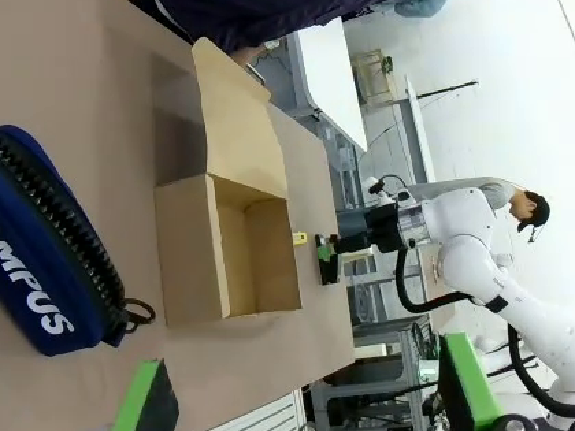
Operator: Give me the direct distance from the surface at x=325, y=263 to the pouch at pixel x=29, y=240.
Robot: 0.86 m
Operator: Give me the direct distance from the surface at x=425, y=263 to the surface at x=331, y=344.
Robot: 1.62 m
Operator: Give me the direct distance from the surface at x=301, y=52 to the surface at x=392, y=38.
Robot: 3.69 m
